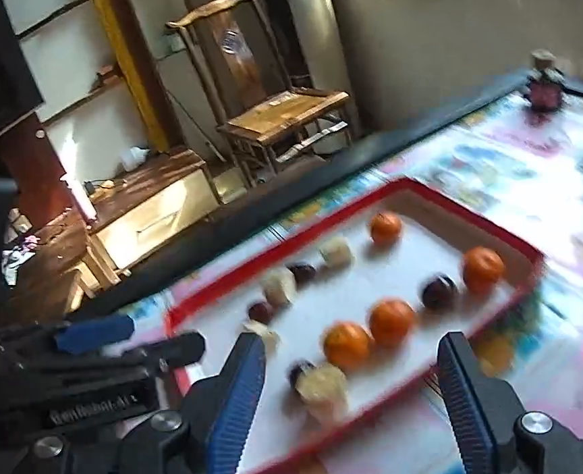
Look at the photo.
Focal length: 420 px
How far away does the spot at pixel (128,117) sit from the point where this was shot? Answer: Close to 2017 mm.
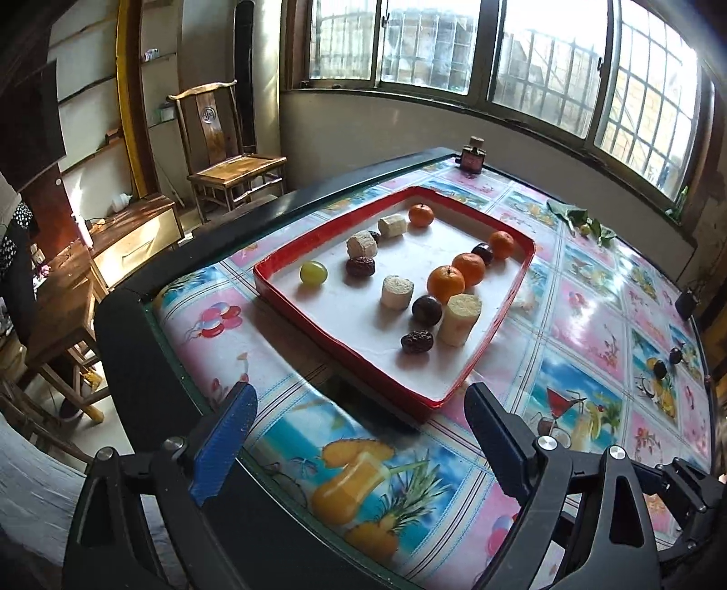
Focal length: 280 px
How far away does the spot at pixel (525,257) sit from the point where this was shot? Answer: Close to 332 mm.
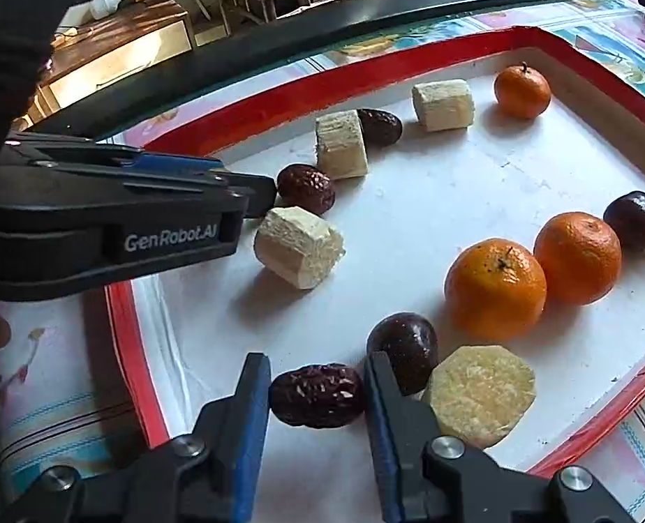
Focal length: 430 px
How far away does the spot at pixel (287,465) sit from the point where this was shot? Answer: Close to 135 mm.
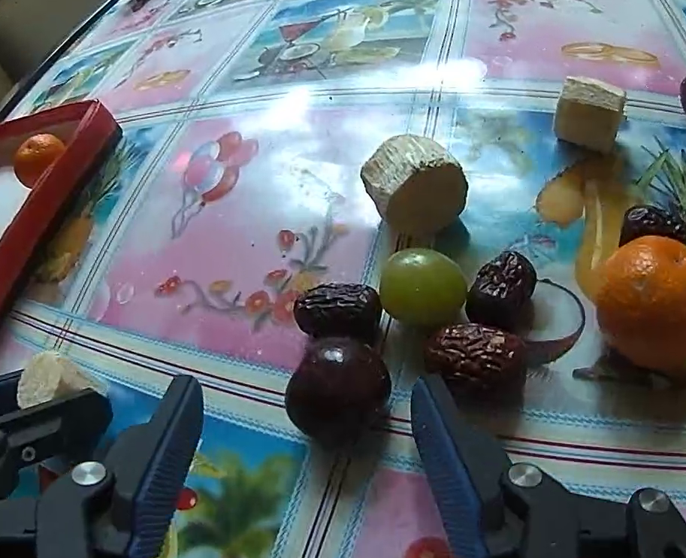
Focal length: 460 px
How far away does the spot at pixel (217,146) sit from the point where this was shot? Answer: Close to 227 mm.
